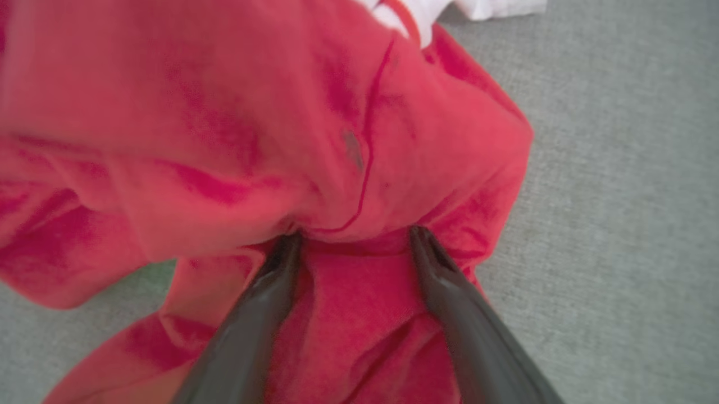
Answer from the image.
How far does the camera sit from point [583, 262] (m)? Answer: Roughly 0.118 m.
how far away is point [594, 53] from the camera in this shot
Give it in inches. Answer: Roughly 5.4 in.
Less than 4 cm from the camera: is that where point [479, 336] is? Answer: No.
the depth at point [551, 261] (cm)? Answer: Roughly 11.9 cm.
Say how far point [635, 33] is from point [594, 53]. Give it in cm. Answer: Roughly 3.0 cm.
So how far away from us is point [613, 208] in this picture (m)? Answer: Roughly 0.122 m.
